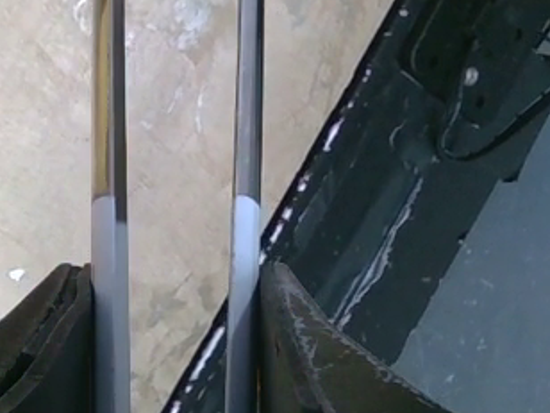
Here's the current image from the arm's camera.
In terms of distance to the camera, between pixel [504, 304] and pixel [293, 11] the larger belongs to pixel [504, 304].
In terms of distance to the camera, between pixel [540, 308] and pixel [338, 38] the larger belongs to pixel [540, 308].
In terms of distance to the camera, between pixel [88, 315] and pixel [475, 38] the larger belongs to pixel [475, 38].
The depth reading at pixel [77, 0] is 28.2 cm.
